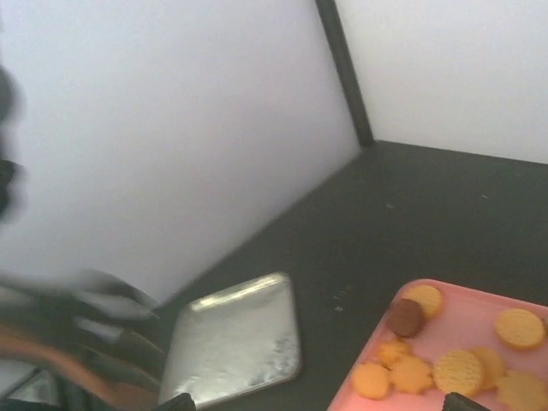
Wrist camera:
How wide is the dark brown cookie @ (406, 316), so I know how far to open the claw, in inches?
1.7 inches
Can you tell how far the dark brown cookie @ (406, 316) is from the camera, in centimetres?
Depth: 42.1 centimetres.
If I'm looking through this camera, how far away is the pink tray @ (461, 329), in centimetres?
Approximately 40.9 centimetres.
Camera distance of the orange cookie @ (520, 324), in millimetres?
Somewhere near 379 millimetres.
